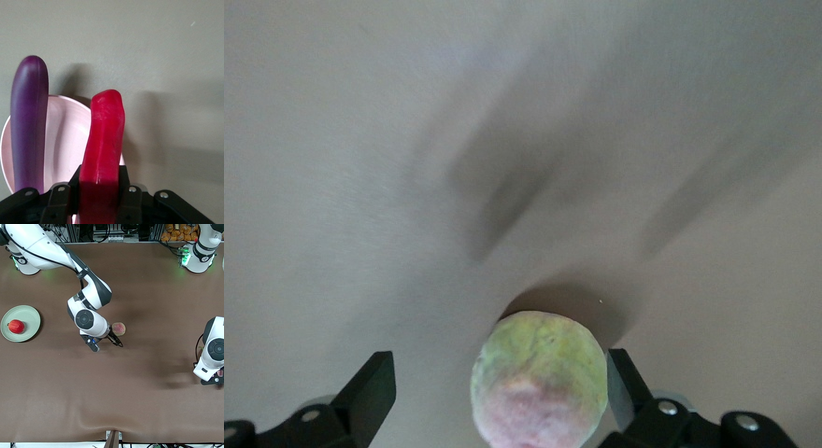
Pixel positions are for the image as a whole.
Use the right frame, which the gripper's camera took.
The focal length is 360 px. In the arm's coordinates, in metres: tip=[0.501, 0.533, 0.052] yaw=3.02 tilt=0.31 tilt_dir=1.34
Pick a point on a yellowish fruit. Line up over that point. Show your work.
Yellowish fruit: pixel (540, 383)
Where the gripper would land: (509, 284)
Gap right in the picture ≈ 0.017 m
Gap up in the picture ≈ -0.027 m
Picture right, in the arm's axes = (cos(yaw), sin(yaw)) = (cos(3.02), sin(3.02)) = (-0.993, 0.121)
Picture up, in the arm's axes = (-sin(yaw), cos(yaw)) = (-0.121, -0.993)
Move = gap right * picture right + gap up * picture up = 0.017 * (-0.993, 0.121) + (-0.027) * (-0.121, -0.993) = (-0.014, 0.029) m
Goal = tip + move = (0.501, 0.533) + (-0.014, 0.029) = (0.487, 0.562) m
Distance to move = sqrt((-0.014)^2 + 0.029^2) = 0.032 m
Already lined up (within 0.02 m)? 0.032 >= 0.02, so no
